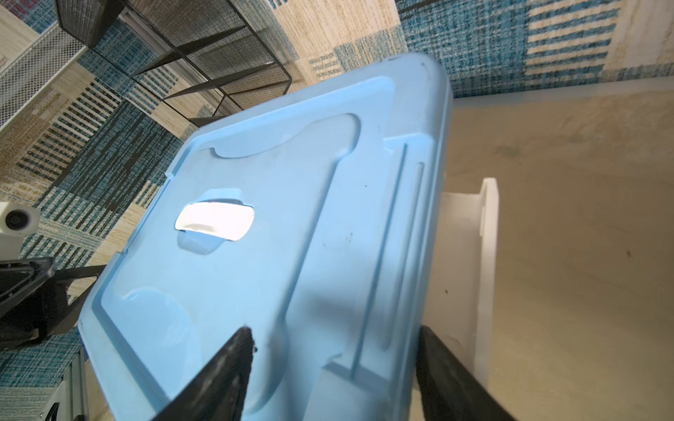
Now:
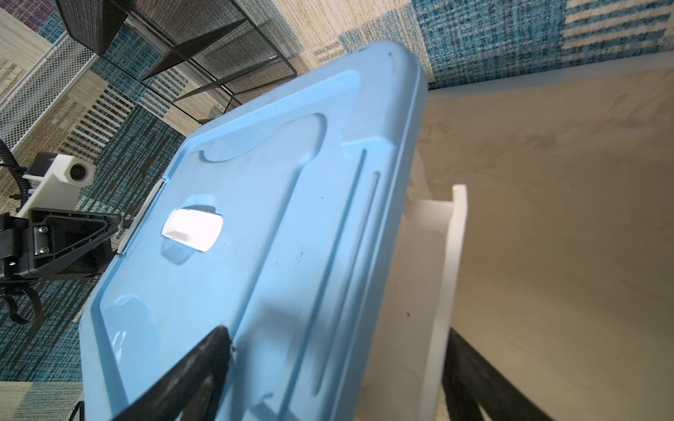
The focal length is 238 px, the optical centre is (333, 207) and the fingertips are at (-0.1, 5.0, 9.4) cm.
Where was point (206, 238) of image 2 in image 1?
[237, 228]
